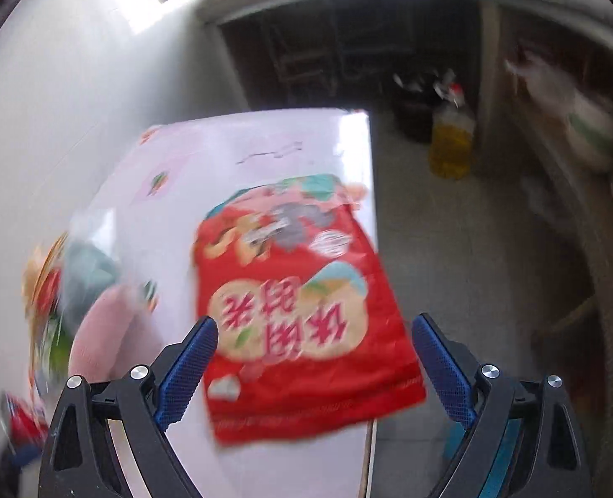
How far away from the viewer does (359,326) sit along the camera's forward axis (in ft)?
0.456

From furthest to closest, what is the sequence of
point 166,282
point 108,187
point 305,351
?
point 108,187 → point 166,282 → point 305,351

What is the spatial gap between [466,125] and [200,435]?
0.941 m

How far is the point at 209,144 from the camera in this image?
33.8 cm

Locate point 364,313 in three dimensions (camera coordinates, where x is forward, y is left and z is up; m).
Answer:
(0.142, -0.033, -0.037)

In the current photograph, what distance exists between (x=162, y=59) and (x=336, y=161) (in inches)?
29.99

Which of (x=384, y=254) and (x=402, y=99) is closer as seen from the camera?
(x=384, y=254)

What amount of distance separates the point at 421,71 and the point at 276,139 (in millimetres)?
893

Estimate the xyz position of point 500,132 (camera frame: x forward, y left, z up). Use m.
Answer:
(0.586, -0.625, 0.380)

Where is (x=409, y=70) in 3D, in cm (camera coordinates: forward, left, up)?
(81.3, -42.3, 74.6)

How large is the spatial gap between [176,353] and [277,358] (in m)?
0.068

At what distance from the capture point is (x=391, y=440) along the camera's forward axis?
0.420 meters

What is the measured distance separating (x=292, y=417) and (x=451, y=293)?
0.591 metres

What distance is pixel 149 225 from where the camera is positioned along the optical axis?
26.6cm

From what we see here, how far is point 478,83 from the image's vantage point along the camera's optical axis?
2.007ft

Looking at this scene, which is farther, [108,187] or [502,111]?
[502,111]

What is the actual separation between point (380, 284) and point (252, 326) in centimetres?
8.2

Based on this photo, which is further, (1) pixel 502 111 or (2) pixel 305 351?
(1) pixel 502 111

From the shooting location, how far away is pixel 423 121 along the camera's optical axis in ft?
2.700

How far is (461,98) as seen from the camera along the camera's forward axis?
1.904ft

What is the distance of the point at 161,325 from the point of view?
0.185m

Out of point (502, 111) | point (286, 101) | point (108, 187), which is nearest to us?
point (108, 187)

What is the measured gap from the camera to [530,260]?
545 millimetres
